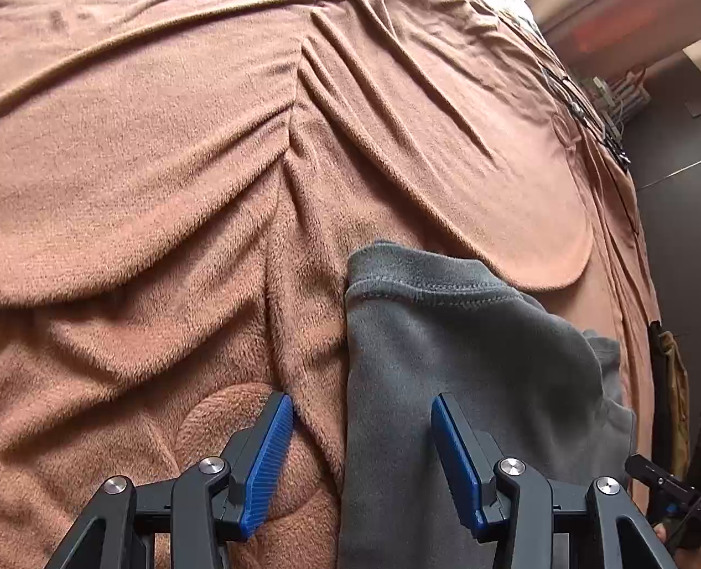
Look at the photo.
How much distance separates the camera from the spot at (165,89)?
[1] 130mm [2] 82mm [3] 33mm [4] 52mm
1
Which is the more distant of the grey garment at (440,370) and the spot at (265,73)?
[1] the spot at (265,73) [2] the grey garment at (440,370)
1
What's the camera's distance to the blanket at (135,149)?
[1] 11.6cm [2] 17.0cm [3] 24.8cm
1
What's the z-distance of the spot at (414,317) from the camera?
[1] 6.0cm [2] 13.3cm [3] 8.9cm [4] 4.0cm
2
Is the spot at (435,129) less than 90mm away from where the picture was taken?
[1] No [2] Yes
1
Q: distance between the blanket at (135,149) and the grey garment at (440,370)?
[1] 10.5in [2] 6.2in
2
